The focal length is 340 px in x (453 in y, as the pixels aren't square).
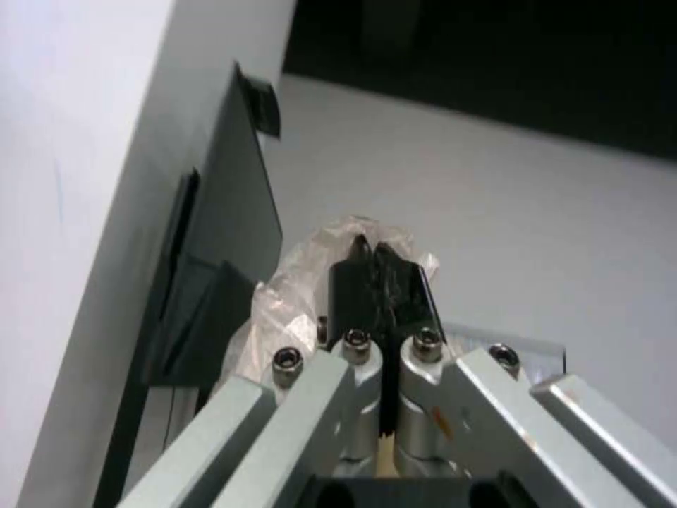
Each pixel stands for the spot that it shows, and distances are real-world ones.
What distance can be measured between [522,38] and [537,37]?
0.110 m

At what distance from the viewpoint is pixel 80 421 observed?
0.776 m

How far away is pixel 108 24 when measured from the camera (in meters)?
0.861

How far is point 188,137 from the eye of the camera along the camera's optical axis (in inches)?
40.23

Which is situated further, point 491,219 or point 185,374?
point 491,219

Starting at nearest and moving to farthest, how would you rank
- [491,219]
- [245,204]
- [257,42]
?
[245,204], [257,42], [491,219]

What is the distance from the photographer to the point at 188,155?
103.6 cm

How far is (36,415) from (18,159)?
17.23 inches

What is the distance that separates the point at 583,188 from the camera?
254.8 cm

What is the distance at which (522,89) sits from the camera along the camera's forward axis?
8.602ft

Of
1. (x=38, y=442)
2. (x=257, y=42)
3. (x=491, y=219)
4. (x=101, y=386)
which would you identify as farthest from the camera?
(x=491, y=219)

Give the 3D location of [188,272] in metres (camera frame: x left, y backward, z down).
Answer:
(0.329, -0.741, 0.032)

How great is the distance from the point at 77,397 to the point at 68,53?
2.033 feet

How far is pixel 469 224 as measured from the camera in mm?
2485

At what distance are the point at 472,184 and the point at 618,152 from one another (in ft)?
3.787

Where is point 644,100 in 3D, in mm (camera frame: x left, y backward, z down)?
(-2257, -2560, -849)

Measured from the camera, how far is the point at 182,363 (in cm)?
78.9

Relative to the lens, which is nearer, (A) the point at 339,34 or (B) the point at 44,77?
(B) the point at 44,77

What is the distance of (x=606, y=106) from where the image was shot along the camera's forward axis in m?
2.592

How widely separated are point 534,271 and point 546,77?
3.751ft

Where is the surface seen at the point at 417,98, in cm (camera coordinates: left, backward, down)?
(-59.3, -268.9, -90.4)

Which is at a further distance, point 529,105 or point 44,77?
point 529,105

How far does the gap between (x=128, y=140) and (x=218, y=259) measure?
29.2 centimetres
